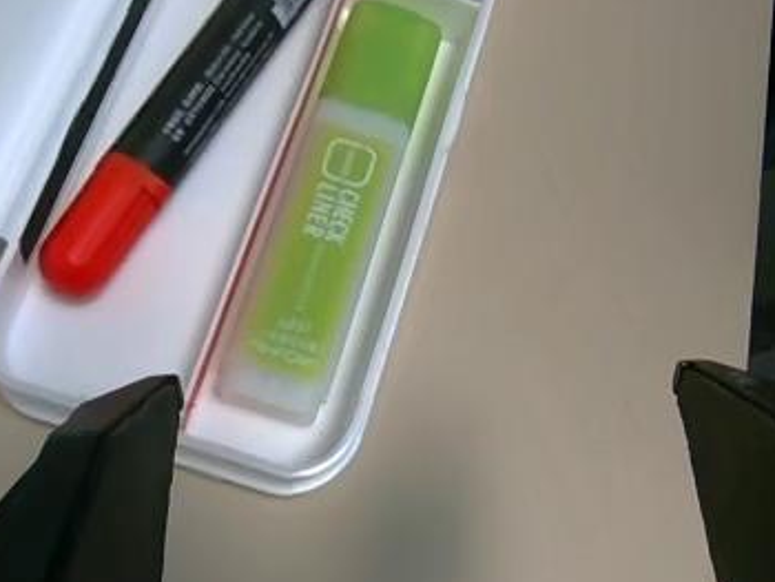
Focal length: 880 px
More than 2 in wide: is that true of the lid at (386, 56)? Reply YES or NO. NO.
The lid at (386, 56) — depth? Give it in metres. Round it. Roughly 0.23 m.
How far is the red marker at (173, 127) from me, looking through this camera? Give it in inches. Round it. Roughly 8 in.
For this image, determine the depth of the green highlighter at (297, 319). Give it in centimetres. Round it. Roughly 20 cm.
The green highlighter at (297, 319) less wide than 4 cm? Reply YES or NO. YES.
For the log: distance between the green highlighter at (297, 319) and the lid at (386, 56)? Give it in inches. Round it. Roughly 3 in.
